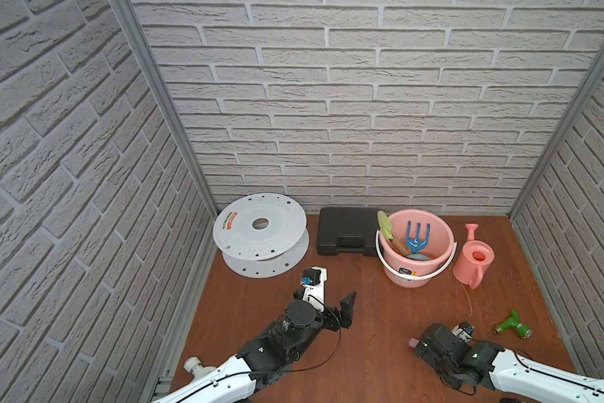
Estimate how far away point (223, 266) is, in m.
1.071
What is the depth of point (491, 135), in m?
1.008
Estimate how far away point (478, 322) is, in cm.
95.6
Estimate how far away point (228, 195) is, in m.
1.207
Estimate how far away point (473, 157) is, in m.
1.079
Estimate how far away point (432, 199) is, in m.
1.215
